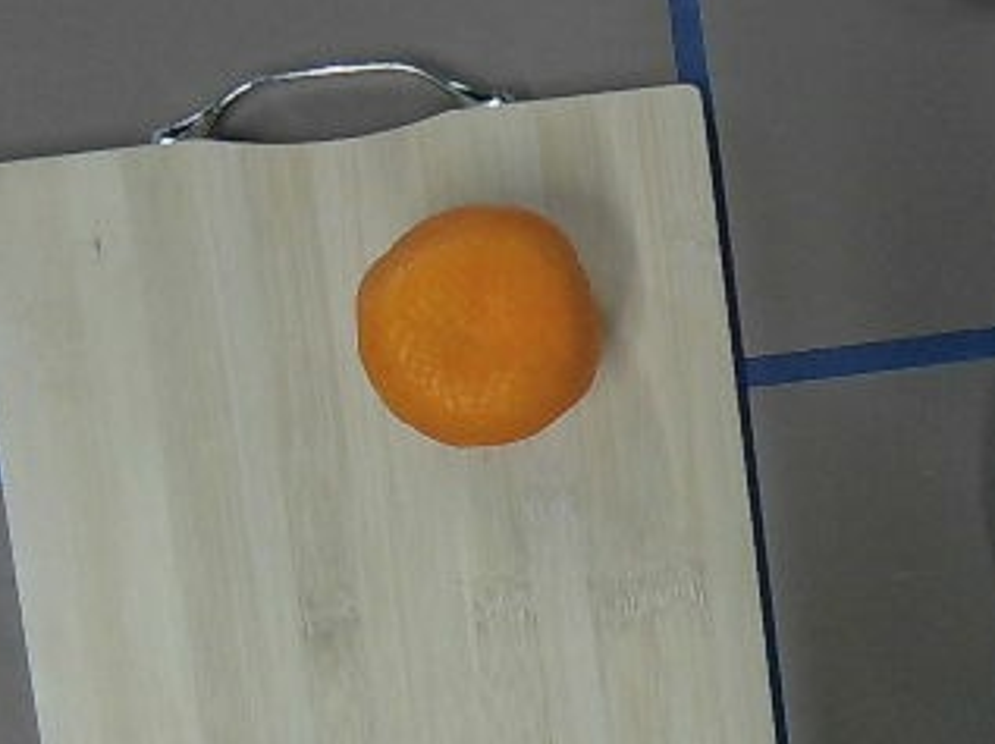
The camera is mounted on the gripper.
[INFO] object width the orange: 7 cm
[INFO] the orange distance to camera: 41 cm
